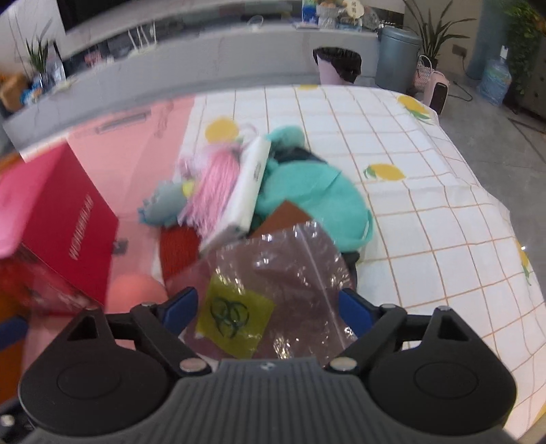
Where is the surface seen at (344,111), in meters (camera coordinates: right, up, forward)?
(0.112, 0.177, 0.340)

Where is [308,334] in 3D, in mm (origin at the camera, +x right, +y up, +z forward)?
(24, -63, 144)

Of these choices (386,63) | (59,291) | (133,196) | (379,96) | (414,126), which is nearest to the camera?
(59,291)

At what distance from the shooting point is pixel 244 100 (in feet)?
1.19

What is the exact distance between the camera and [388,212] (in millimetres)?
234

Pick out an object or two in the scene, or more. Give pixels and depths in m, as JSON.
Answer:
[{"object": "teal plush", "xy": [306, 191], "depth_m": 0.200}, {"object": "white packet", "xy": [250, 191], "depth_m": 0.183}, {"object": "lemon-print tablecloth", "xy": [426, 204], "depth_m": 0.233}, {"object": "yellow biohazard label", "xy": [242, 319], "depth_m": 0.146}]

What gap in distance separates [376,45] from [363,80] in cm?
25.8

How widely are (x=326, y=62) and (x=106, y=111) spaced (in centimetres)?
139.9

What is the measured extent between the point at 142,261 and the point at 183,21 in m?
1.72

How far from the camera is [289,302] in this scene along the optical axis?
14.7cm

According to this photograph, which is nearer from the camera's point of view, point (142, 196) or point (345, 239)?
point (345, 239)

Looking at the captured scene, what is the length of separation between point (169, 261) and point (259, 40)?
1458mm

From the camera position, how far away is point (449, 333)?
0.07 m

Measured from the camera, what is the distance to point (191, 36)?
1.19 m

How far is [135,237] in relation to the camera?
23.5 cm

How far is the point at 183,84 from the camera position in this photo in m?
1.35

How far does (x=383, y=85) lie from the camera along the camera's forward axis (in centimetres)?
124.8

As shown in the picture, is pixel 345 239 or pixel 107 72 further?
pixel 107 72
